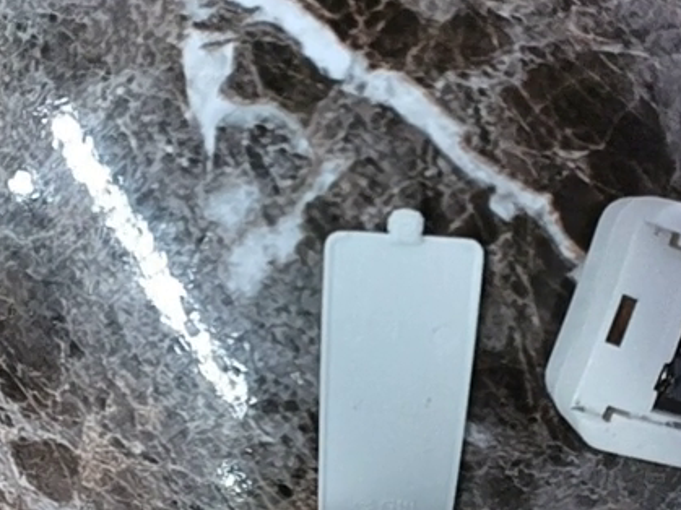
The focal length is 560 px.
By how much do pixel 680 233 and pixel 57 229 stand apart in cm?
9.8

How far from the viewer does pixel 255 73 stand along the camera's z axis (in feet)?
0.276

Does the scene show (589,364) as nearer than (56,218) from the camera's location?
Yes

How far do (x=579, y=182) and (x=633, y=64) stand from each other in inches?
0.87

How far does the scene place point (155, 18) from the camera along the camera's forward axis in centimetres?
8.4

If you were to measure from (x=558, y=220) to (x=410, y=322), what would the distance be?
2.8cm

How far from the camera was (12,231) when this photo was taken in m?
0.092

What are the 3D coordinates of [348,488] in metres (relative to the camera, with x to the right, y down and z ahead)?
(0.001, 0.040, 0.091)

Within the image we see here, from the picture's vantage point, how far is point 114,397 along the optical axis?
94 mm

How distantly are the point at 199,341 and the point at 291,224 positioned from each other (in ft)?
0.084

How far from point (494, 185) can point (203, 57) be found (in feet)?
0.166

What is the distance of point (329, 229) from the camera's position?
8.6 centimetres

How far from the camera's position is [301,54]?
3.27 inches

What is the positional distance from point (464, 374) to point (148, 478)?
2.44 inches

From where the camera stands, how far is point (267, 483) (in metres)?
0.094

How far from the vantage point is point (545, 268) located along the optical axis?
84mm

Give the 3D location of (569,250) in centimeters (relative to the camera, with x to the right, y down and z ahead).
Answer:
(3.6, -0.1, 8.3)

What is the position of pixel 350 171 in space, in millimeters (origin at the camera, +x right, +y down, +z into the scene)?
(1, -13, 85)

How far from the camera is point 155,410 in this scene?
94 millimetres

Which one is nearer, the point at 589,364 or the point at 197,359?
the point at 589,364
